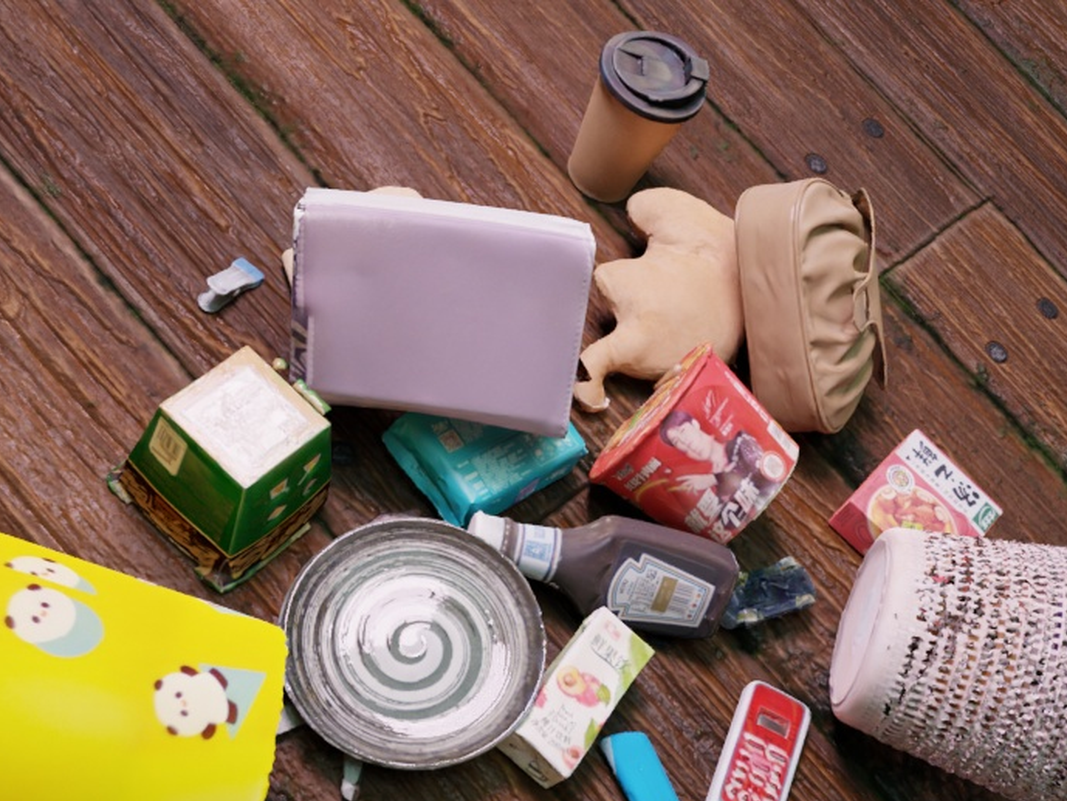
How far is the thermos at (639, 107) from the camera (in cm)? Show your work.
Edge pixels: (662, 33), (611, 204)
True span across the line of sight ≈ 15.0 cm
Span in the image = sqrt((662 - 611)^2 + (204 - 33)^2) = 178 px
Focal length ≈ 1420 px
Depth = focal length * true span / span in the image = 1420 * 15.0 / 178 = 119.7 cm
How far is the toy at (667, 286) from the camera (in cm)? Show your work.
Edge pixels: (657, 187), (657, 380)
True span across the line of sight ≈ 15.9 cm
Span in the image = 380 - 187 = 193 px
Depth = focal length * true span / span in the image = 1420 * 15.9 / 193 = 117.0 cm
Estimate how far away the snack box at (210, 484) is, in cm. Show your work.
Edge pixels: (163, 534), (304, 394)
True span across the line of sight ≈ 13.2 cm
Span in the image = sqrt((304 - 163)^2 + (534 - 394)^2) = 199 px
Depth = focal length * true span / span in the image = 1420 * 13.2 / 199 = 94.2 cm
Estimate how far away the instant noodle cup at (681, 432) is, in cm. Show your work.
Edge pixels: (712, 348), (594, 484)
True span across the line of sight ≈ 13.5 cm
Span in the image = sqrt((712 - 594)^2 + (484 - 348)^2) = 180 px
Depth = focal length * true span / span in the image = 1420 * 13.5 / 180 = 106.5 cm
